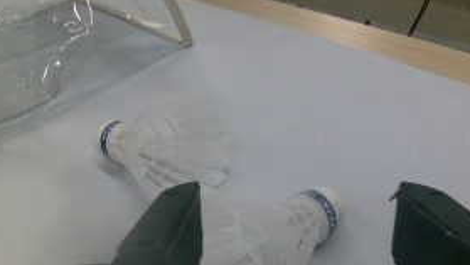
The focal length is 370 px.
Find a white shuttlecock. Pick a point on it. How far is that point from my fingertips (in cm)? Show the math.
Where the fingertips would meet: at (294, 213), depth ≈ 11.2 cm
White shuttlecock: at (170, 146), depth ≈ 22.2 cm
Ahead = object depth − fingertip depth = 22.2 − 11.2 = 11.0 cm
Right of the fingertips ≈ -6.6 cm
Down from the fingertips ≈ -3.3 cm
Distance = √(ahead² + right² + down²) = √(11.0² + (-6.6)² + (-3.3)²) = 13.2 cm
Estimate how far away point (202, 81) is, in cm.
29.5
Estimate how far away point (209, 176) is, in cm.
21.8
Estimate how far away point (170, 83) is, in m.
0.29
